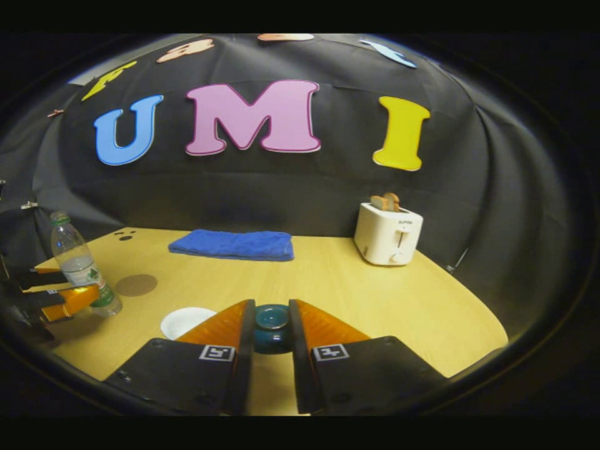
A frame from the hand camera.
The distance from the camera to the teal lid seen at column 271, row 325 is eleven centimetres.
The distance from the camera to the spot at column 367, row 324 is twenty-three centimetres.
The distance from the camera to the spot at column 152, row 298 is twenty-three centimetres.
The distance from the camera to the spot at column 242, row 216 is fifty-five centimetres.
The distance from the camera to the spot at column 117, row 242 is forty-two centimetres.
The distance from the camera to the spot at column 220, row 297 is twenty-eight centimetres.
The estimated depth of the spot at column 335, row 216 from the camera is fifty-six centimetres.
